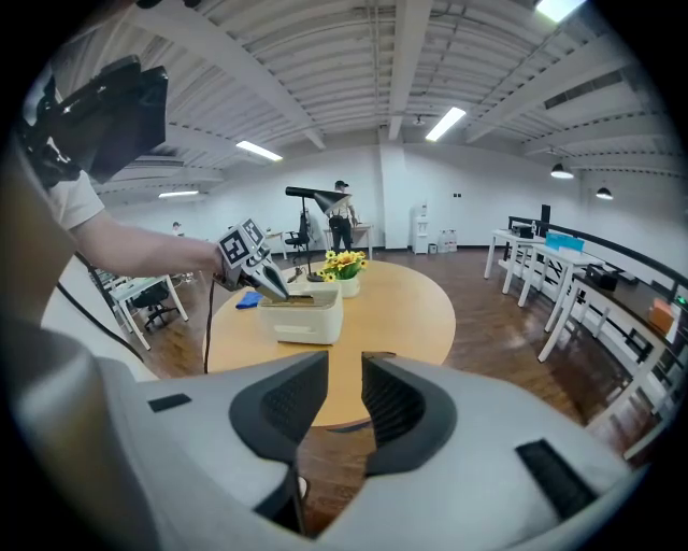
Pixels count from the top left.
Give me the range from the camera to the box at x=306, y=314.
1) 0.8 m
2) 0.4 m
2) 0.4 m
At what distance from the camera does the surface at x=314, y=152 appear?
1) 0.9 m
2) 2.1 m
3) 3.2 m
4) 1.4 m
3) 3.2 m
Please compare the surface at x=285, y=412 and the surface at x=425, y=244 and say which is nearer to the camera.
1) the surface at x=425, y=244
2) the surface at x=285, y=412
2) the surface at x=285, y=412
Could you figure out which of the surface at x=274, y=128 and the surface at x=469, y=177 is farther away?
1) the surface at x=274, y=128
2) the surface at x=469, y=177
2) the surface at x=469, y=177
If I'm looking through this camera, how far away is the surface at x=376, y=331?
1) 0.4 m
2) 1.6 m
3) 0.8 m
1) 0.4 m
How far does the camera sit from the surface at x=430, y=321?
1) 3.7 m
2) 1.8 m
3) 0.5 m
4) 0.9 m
3) 0.5 m
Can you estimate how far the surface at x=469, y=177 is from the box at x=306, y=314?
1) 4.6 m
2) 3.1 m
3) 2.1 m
1) 4.6 m
